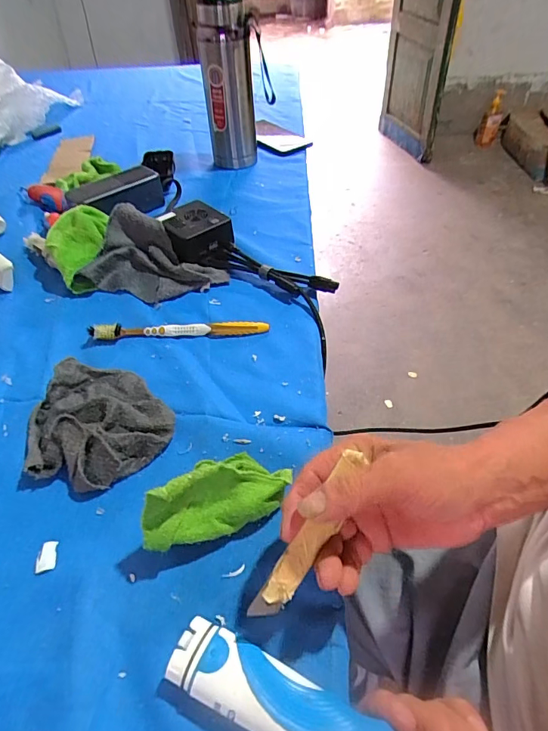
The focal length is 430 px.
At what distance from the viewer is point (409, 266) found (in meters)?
1.54

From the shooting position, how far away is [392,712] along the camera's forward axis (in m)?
0.24

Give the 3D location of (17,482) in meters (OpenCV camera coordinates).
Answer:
(-0.206, 0.094, 0.350)

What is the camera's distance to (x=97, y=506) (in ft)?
1.09

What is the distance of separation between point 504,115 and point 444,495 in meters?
2.39

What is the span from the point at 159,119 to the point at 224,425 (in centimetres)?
84.7

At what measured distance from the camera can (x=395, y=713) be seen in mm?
236

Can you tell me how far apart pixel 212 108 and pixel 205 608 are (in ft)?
2.32

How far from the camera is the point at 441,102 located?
6.165 feet

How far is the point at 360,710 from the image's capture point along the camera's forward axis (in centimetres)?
24.5

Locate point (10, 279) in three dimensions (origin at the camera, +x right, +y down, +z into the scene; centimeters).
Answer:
(-31.3, -10.3, 51.3)

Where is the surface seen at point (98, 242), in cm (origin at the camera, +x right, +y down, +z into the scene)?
(-21.4, -15.0, 52.3)

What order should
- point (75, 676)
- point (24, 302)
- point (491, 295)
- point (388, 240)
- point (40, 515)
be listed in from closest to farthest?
1. point (75, 676)
2. point (40, 515)
3. point (24, 302)
4. point (491, 295)
5. point (388, 240)

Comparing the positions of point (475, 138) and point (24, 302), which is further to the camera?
point (475, 138)

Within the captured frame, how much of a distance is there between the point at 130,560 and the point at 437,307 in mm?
1317

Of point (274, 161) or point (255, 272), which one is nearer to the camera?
point (255, 272)

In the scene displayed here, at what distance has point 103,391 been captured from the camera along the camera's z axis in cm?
40.6

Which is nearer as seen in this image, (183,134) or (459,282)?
(183,134)

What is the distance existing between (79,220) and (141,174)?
6.24 inches

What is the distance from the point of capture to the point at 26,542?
1.042ft

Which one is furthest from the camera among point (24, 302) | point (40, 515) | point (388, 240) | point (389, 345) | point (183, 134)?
point (388, 240)

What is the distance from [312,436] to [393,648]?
7.84 inches

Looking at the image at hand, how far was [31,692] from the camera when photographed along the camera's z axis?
0.843ft
